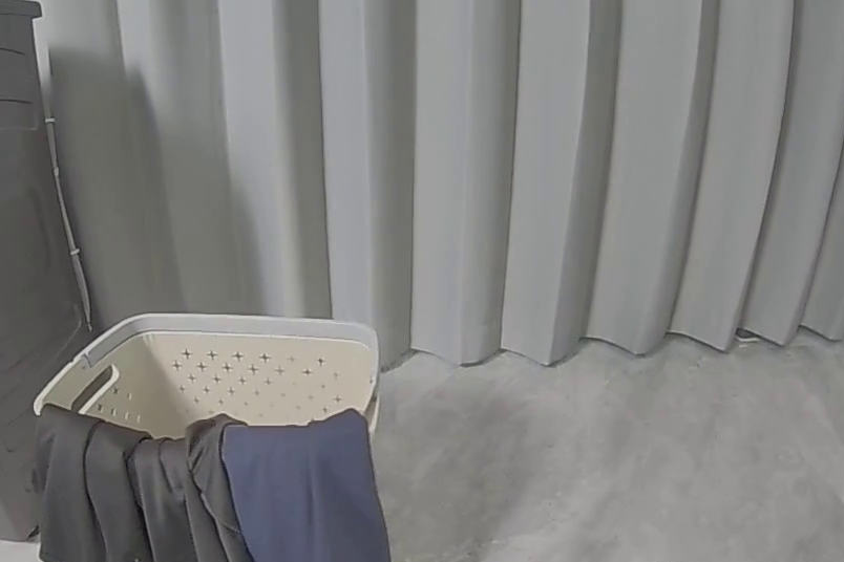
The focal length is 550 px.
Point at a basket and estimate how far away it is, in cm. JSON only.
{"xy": [159, 370], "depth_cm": 76.1}
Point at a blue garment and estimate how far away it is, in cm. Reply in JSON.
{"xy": [306, 494], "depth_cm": 46.8}
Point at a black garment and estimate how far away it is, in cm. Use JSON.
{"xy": [138, 499], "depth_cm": 50.0}
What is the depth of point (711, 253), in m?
1.17
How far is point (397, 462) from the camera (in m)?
0.97
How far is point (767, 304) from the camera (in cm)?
122.0
